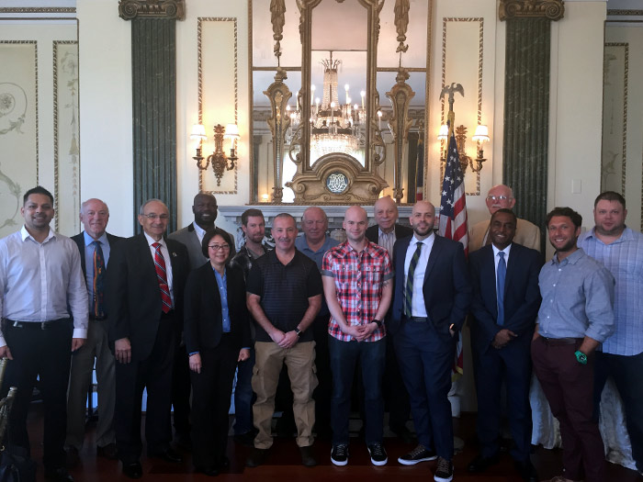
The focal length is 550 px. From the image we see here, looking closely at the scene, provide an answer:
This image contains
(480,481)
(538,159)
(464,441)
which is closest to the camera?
(480,481)

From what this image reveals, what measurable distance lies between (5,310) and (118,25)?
3537 millimetres

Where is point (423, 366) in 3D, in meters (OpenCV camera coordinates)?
(0.66, 0.81, 3.55)

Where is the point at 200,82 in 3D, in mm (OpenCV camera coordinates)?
(-1242, -1634, 5637)

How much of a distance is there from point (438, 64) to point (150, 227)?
3.58m

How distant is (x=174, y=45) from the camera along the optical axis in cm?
559

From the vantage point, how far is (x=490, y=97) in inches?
221

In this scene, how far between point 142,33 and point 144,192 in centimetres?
161

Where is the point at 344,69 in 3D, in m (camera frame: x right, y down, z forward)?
(0.23, -1.77, 5.64)

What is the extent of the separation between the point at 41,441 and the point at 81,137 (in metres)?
2.98

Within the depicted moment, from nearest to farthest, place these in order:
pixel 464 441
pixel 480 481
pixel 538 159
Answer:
pixel 480 481 < pixel 464 441 < pixel 538 159

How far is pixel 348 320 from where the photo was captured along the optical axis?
3551mm

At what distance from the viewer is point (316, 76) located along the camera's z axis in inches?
223

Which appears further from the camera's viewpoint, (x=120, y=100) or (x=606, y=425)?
(x=120, y=100)

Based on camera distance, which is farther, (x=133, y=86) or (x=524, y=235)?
(x=133, y=86)

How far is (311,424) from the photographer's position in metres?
3.63

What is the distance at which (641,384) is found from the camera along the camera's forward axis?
338 cm

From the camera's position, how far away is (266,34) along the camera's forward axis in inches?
222

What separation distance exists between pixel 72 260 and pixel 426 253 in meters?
2.26

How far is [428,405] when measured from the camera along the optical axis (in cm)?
361

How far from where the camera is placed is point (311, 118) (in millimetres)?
5691

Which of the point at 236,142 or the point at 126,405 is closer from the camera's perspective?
the point at 126,405

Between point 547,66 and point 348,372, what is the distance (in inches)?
154
